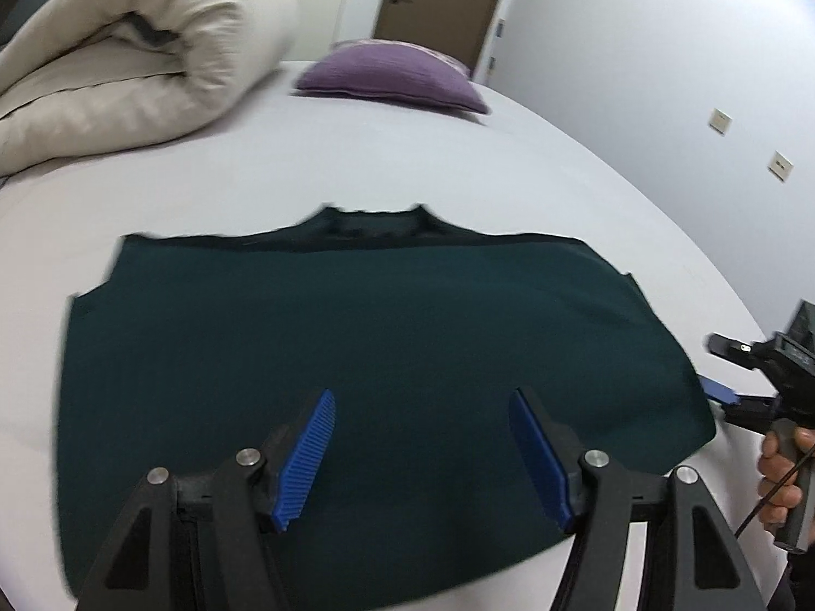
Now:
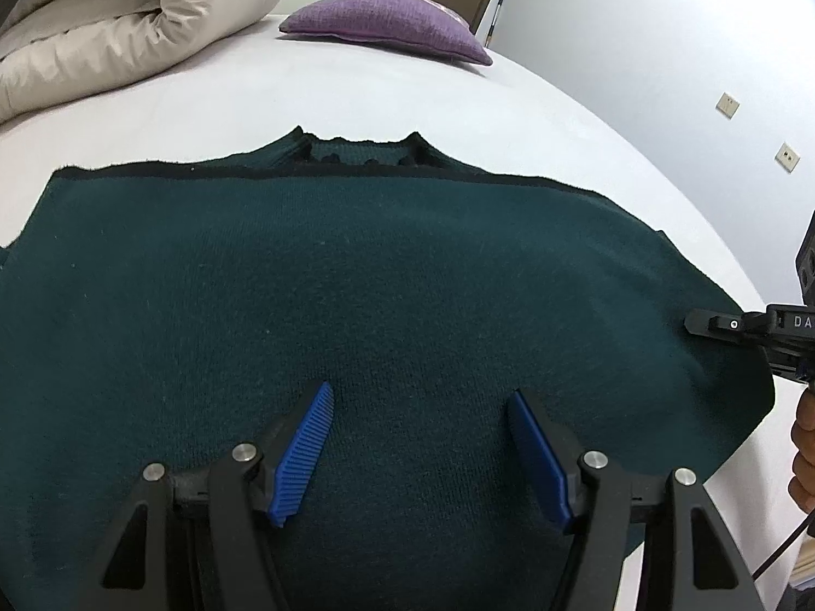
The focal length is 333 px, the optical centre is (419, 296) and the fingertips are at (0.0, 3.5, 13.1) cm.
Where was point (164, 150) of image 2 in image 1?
[215, 220]
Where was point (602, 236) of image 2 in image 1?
[580, 281]
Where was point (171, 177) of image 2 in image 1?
[228, 249]
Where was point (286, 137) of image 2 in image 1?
[318, 216]
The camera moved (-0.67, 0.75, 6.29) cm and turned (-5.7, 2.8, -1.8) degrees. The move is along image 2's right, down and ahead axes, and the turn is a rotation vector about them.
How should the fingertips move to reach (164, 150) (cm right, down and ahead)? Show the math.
Match in image 1: (215, 220)
Lens distortion: too large to triangulate
Depth ≈ 17.5 cm
Right of the camera ≈ -19.0 cm
Down from the camera ≈ -10.9 cm
From the fingertips = (right, down, depth) - fingertips = (-19.0, -10.9, 17.5) - (0.0, 3.5, 13.1) = (-19.0, -14.4, 4.4) cm
If I closed now, would that point be between the fingertips? no
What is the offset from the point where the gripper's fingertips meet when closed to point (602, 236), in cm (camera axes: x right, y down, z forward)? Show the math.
Match in image 1: (580, 281)
Lens distortion: too large to triangulate
Depth ≈ 20.6 cm
Right of the camera ≈ 12.9 cm
Down from the camera ≈ -4.3 cm
From the fingertips = (right, down, depth) - fingertips = (12.9, -4.3, 20.6) - (0.0, 3.5, 13.1) = (12.9, -7.8, 7.5) cm
If I closed now, would that point be between the fingertips? no
